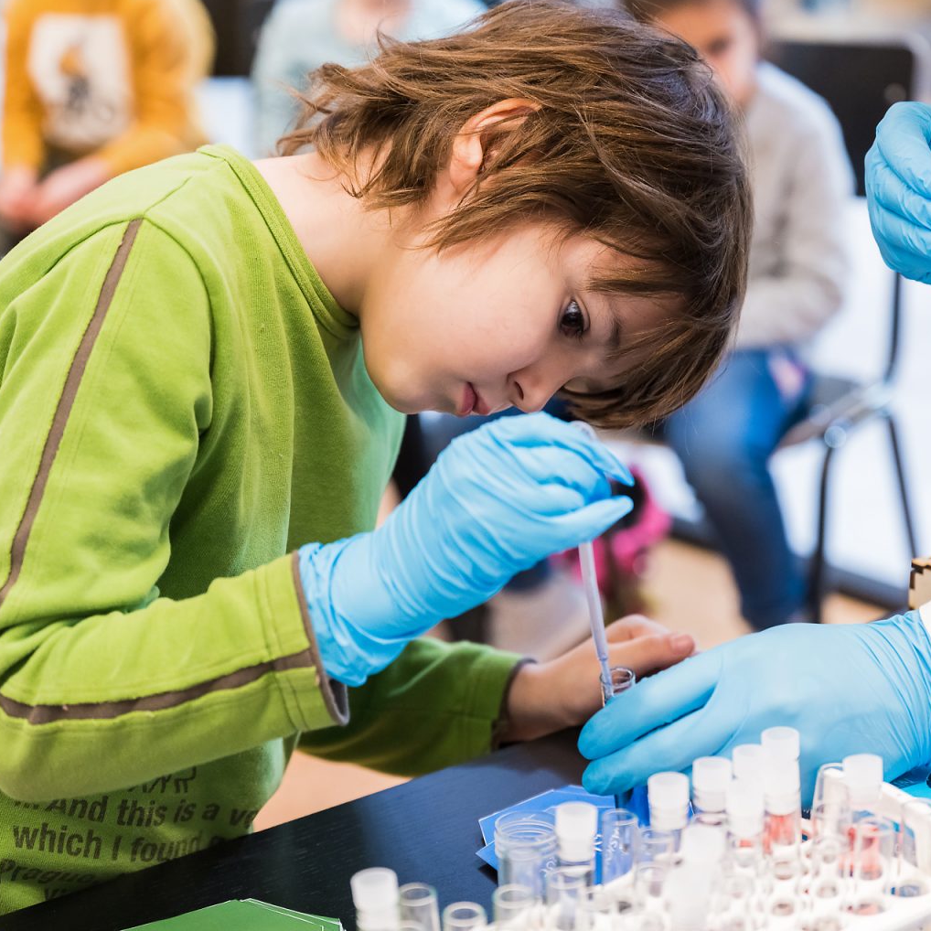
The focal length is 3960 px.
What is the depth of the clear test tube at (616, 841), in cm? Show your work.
Opposite edges: (614, 808), (611, 881)
Real span ≈ 3.3 cm
Span in the image = √((614 − 611)² + (881 − 808)²) = 73 px
Depth = focal length × real span / span in the image = 3960 × 3.3 / 73 = 179.0 cm
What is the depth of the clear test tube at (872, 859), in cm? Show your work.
Opposite edges: (873, 815), (860, 915)
Real span ≈ 4.6 cm
Span in the image = √((873 − 860)² + (915 − 815)²) = 101 px
Depth = focal length × real span / span in the image = 3960 × 4.6 / 101 = 180.4 cm
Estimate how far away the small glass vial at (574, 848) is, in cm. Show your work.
Opposite edges: (591, 804), (587, 884)
Real span ≈ 3.6 cm
Span in the image = √((591 − 587)² + (884 − 804)²) = 80 px
Depth = focal length × real span / span in the image = 3960 × 3.6 / 80 = 178.2 cm
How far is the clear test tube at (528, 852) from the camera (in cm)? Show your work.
Opposite edges: (538, 814), (538, 898)
Real span ≈ 3.8 cm
Span in the image = 898 − 814 = 84 px
Depth = focal length × real span / span in the image = 3960 × 3.8 / 84 = 179.1 cm
